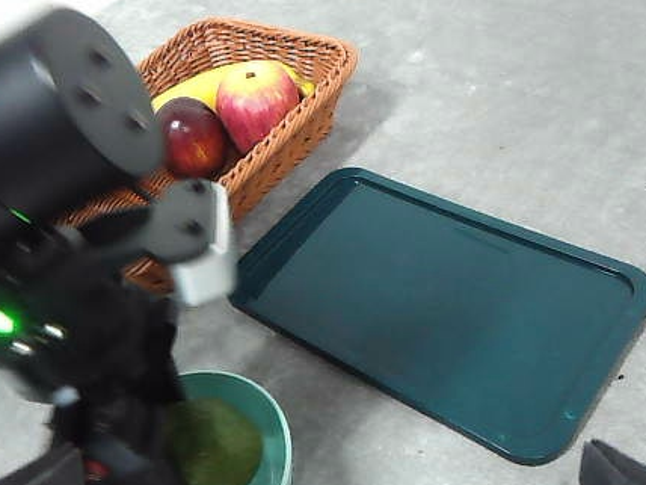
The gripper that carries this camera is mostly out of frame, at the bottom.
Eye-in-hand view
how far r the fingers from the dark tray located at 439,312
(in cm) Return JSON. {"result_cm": 34.3}
